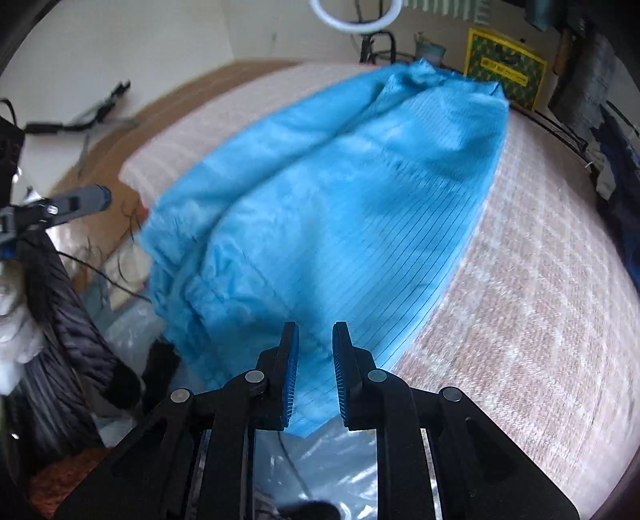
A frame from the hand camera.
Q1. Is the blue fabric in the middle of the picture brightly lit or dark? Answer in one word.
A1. Bright

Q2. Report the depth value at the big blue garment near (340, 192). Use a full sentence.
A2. In camera coordinates, the big blue garment near (340, 192) has a depth of 7 inches.

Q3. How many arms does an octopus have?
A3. An octopus has eight arms.

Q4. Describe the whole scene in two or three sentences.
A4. A bright blue piece of clothing or cloth lies spread over a surface covered in light fabric, with two black gripper fingers pointing at it from below. Cables, plastic and other clutter surround the surface, and a yellow and green box stands at the back.

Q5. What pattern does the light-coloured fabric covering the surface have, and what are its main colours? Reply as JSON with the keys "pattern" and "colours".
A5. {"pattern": "checked", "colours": ["pale pink", "white"]}

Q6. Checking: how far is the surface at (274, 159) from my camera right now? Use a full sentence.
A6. Along the camera's viewing axis, the surface at (274, 159) is 9 inches out.

